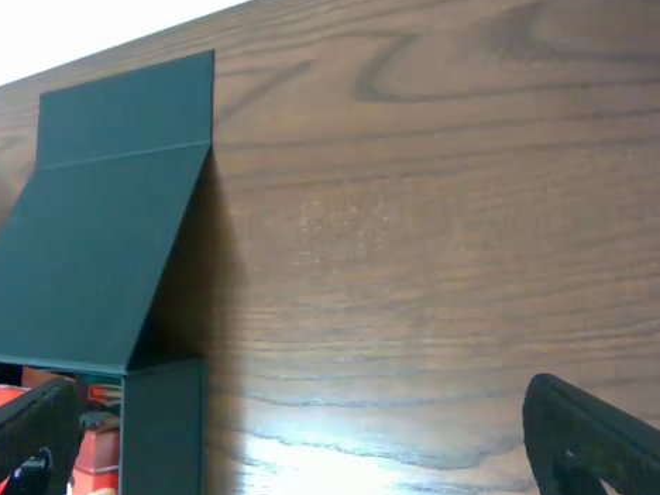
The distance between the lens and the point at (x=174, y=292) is 34.9 centimetres.
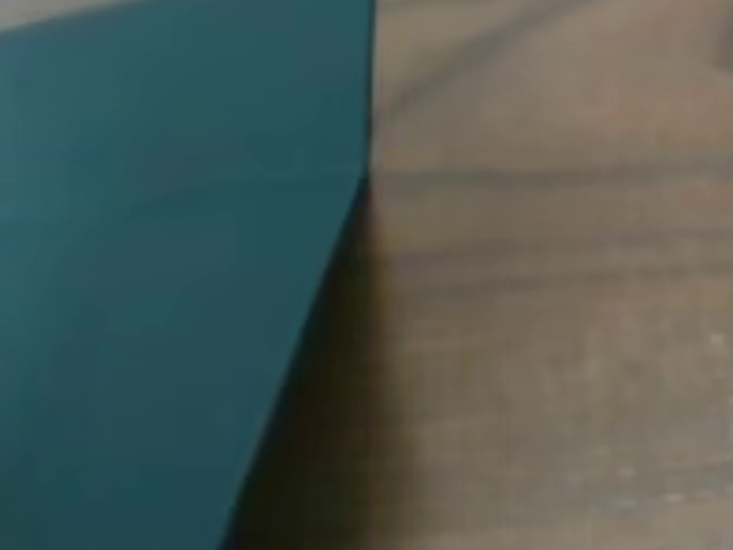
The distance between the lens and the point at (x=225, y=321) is 37.1 centimetres.
